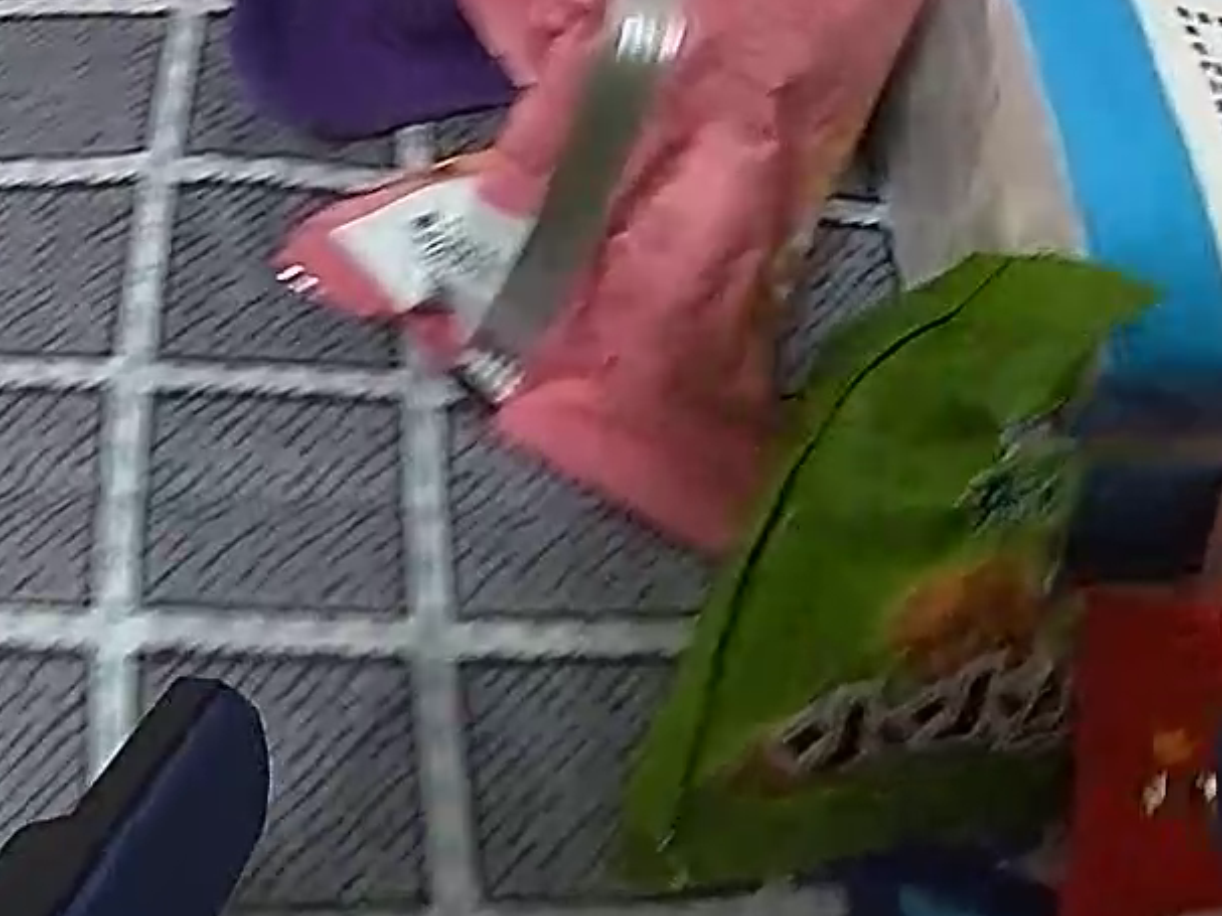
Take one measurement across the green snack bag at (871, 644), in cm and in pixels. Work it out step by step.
True size ≈ 7.6 cm
Endpoints: (832, 861), (938, 277)
Size in the image = √((938 - 832)² + (861 - 277)²) = 594 px
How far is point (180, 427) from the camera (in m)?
0.159
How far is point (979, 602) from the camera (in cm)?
13.2
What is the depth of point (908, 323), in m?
0.154
